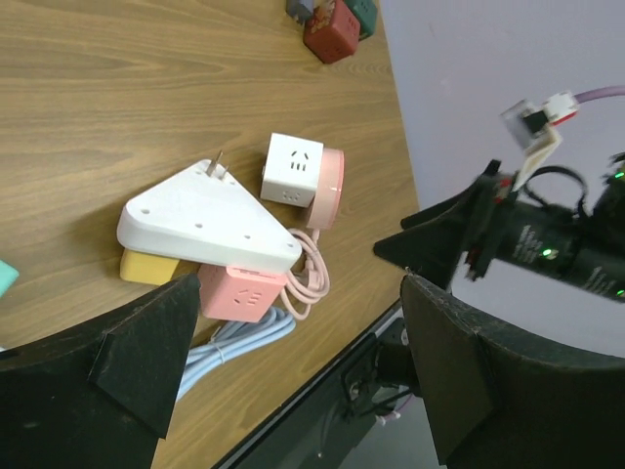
The spot at pixel (73, 57) is at a depth of 309 millimeters.
distance from the spot at pixel (570, 218) to the spot at pixel (97, 96) is roughly 406 millimeters
The distance between the lens and the spot at pixel (570, 218) is 307 millimeters.
The spot at pixel (128, 90) appears at a camera distance of 342 millimeters.
